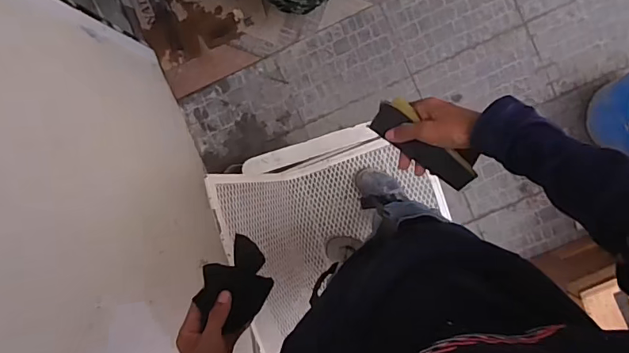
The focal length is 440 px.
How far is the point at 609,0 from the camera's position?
5.171ft

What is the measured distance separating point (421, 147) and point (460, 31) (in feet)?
4.064

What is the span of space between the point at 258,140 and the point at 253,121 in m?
0.076

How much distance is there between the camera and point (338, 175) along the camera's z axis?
52.03 inches

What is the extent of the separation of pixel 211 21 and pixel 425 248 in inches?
56.99

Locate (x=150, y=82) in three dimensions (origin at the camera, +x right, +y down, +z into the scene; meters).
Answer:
(-0.570, -0.325, 1.549)

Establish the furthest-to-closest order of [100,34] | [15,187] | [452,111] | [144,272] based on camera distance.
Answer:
1. [100,34]
2. [144,272]
3. [15,187]
4. [452,111]

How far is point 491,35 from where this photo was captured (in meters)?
1.625

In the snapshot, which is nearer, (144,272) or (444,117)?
(444,117)

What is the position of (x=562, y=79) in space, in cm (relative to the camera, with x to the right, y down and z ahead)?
(88.4, -34.5, 159.2)

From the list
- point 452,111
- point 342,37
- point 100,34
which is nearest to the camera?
point 452,111

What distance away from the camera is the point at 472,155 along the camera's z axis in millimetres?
526

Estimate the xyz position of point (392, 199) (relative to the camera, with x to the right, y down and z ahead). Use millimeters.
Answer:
(224, 65, 1269)

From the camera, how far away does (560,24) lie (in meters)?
1.589

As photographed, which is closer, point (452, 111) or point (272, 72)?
point (452, 111)

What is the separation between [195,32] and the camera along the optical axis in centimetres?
168.6

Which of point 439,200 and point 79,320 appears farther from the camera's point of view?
point 439,200

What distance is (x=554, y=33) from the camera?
1.597 metres

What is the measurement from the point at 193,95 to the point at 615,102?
4.798 ft

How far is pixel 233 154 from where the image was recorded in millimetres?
1701

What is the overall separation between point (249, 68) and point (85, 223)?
96.3cm

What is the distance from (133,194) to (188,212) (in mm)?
338

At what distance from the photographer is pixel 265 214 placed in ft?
3.954
